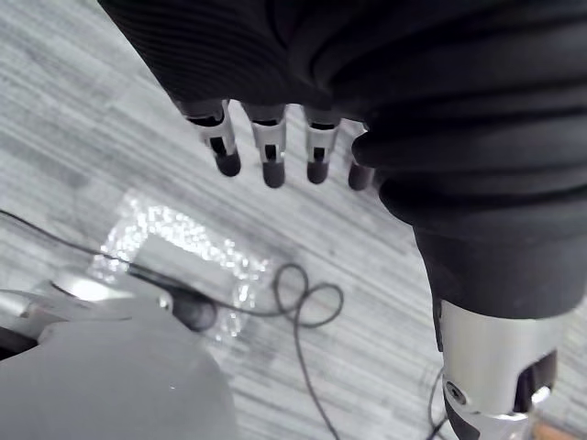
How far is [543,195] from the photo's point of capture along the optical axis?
4.8 centimetres

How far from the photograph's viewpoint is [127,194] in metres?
0.536

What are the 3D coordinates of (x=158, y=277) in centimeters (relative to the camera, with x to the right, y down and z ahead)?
(-27.7, 9.2, 53.8)

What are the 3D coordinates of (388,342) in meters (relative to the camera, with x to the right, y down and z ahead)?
(0.205, 0.266, 0.655)

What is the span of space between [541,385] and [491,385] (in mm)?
18

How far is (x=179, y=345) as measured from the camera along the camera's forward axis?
0.258 meters

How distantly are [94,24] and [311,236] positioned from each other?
61.5 centimetres

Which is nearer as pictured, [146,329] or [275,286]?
[146,329]

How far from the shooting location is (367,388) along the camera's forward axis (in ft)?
2.077

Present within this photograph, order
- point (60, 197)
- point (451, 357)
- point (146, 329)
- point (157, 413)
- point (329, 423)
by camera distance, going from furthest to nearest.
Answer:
point (329, 423), point (60, 197), point (146, 329), point (157, 413), point (451, 357)

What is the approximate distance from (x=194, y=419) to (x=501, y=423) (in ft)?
0.501

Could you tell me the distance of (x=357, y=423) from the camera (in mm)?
618

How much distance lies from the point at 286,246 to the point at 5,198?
20.26 inches

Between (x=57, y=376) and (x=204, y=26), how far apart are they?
6.40 inches

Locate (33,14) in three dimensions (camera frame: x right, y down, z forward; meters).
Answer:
(-0.520, -0.419, 0.521)

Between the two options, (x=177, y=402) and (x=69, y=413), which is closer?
(x=69, y=413)

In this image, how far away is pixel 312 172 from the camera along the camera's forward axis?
18.4 centimetres

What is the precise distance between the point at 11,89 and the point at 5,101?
25 mm

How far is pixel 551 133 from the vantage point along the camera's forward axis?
41 mm

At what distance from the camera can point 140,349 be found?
198 mm

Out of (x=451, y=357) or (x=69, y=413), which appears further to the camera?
(x=69, y=413)

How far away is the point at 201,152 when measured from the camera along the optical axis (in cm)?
58.0

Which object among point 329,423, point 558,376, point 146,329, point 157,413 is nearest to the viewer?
point 157,413
